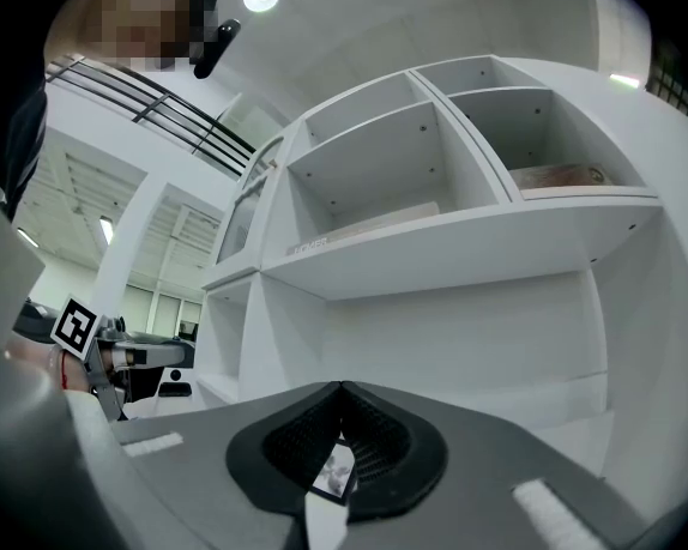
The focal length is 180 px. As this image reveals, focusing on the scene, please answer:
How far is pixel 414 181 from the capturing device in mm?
519

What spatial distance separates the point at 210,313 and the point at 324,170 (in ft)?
1.802

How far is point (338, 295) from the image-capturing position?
49.5cm

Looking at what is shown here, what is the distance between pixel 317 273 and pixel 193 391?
507mm

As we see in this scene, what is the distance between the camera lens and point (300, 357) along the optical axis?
0.394 m

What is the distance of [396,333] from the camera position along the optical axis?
0.455 metres

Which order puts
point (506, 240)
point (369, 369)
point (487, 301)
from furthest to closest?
1. point (369, 369)
2. point (487, 301)
3. point (506, 240)

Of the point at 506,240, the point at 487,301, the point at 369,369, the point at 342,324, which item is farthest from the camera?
the point at 342,324

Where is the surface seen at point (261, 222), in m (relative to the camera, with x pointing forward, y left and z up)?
(0.388, 0.187, 0.122)

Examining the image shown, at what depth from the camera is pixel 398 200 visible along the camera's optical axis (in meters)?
0.559

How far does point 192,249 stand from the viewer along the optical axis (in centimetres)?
266.7

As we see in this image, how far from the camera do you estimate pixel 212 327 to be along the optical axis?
0.465 meters

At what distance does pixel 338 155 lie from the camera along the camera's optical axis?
0.460 m

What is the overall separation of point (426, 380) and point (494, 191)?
415 millimetres

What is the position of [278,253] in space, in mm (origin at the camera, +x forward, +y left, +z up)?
(395, 147, 50)

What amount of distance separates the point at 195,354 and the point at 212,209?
188.8 centimetres

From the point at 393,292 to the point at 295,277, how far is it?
26.4 centimetres

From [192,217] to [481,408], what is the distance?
311.1cm

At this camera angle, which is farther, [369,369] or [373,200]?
[373,200]

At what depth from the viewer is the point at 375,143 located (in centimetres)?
42.1

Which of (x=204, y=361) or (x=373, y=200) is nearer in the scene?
(x=204, y=361)

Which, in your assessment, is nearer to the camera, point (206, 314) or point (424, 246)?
point (424, 246)

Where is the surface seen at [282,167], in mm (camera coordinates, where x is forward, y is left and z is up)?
(462, 173, 307)
